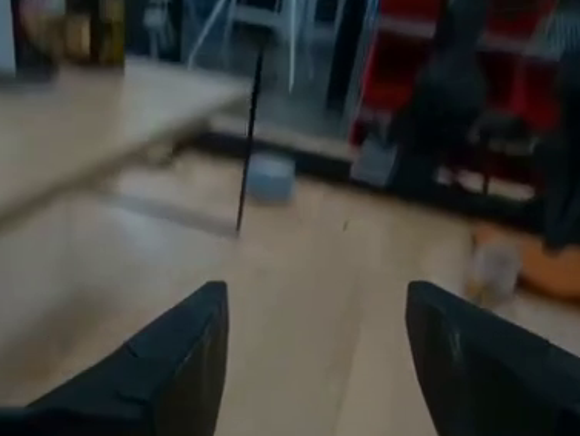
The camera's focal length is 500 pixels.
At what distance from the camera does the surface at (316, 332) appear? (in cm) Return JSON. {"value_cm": 38.8}
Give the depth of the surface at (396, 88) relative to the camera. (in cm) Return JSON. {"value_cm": 190.1}
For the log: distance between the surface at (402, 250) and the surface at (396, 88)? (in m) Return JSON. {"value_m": 1.493}
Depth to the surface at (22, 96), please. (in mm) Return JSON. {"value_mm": 308}
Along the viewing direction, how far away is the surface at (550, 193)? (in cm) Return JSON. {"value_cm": 37.5}
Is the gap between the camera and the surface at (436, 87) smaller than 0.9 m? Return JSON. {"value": true}
